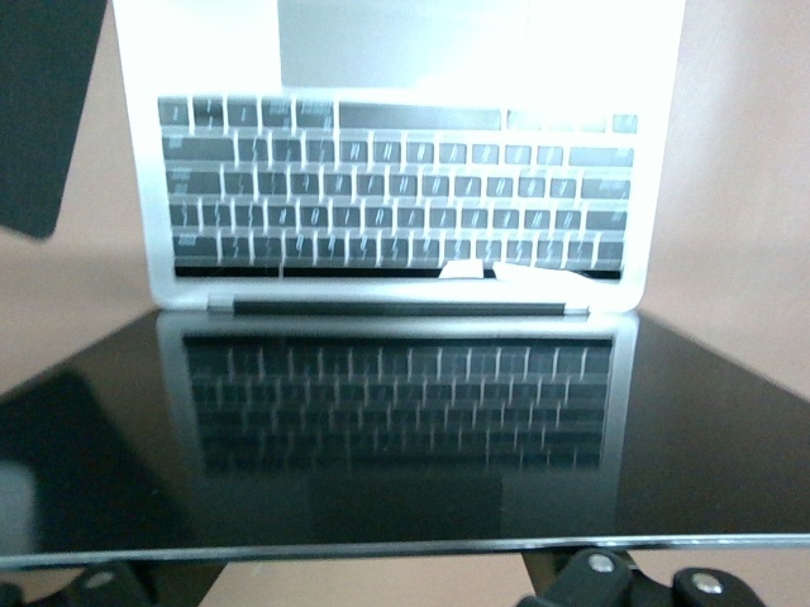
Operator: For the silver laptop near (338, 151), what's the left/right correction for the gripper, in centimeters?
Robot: That's 3.0 cm to the left.
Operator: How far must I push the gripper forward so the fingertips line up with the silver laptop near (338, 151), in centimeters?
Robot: Approximately 12.5 cm.
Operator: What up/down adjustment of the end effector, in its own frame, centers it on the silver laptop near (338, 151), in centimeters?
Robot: The gripper should go 14.1 cm up.
